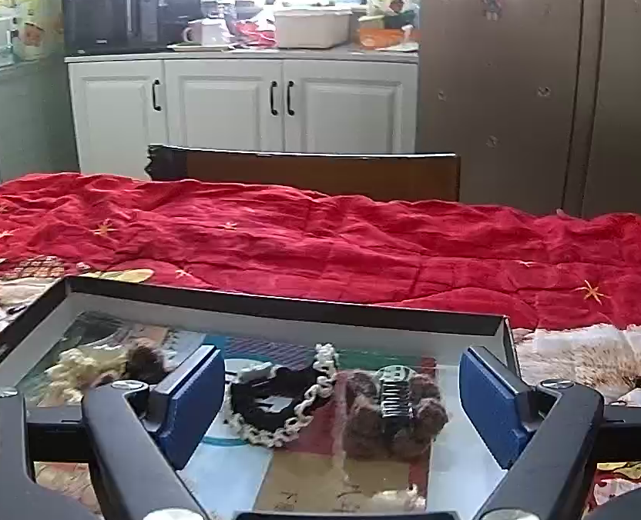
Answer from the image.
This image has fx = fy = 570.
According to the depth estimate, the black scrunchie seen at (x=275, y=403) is 333 mm from the camera.
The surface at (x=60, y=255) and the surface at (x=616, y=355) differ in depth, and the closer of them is the surface at (x=616, y=355).
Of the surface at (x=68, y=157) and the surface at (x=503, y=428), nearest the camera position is the surface at (x=503, y=428).
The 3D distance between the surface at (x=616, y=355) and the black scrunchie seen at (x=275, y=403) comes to 232 mm.
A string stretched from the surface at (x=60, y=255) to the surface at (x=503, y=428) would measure 504 mm.
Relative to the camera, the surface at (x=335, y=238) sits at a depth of 549 mm.
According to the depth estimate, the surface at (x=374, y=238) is 543 mm from the camera.
